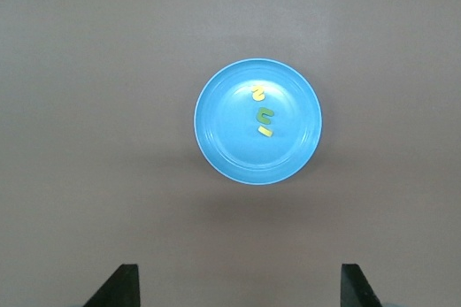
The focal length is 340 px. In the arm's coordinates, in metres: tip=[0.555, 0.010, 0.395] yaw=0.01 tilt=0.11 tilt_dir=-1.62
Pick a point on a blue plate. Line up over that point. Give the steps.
Blue plate: pixel (257, 120)
Spot straight below the gripper: (257, 133)
Gap right in the picture ≈ -0.001 m
Gap up in the picture ≈ 0.019 m
Picture right, in the arm's axes = (cos(yaw), sin(yaw)) = (cos(0.01), sin(0.01)) = (1.000, 0.010)
Picture up, in the arm's axes = (-sin(yaw), cos(yaw)) = (-0.010, 1.000)
Move = gap right · picture right + gap up · picture up = -0.001 · (1.000, 0.010) + 0.019 · (-0.010, 1.000) = (-0.001, 0.019) m
Goal = tip + move = (0.555, 0.010) + (-0.001, 0.019) = (0.554, 0.029) m
Length of the move = √((-0.001)² + 0.019²) = 0.019 m
Lined up to begin with (within 0.02 m)? 0.019 < 0.02, so yes
